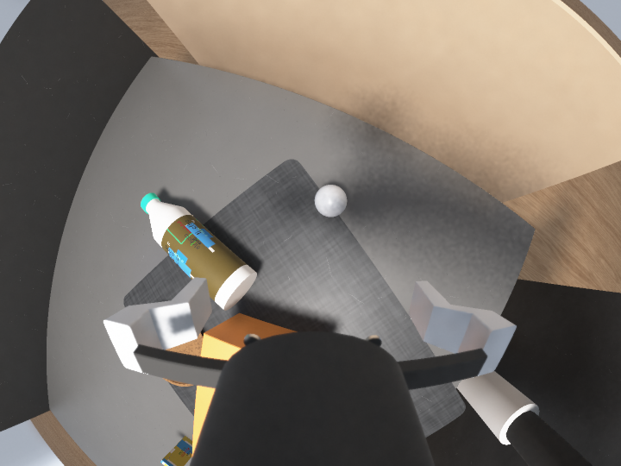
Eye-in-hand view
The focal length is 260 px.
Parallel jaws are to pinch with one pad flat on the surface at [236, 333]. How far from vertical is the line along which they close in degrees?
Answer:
90 deg
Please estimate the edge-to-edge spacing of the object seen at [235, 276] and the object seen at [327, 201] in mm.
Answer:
107mm
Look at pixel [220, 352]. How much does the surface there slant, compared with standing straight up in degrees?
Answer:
90 deg
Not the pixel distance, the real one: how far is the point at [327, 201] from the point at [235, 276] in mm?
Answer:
135mm
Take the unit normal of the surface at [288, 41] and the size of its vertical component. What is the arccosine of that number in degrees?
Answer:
90 deg
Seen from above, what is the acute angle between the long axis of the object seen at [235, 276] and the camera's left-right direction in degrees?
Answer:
38 deg
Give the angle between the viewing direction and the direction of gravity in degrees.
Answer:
8 deg
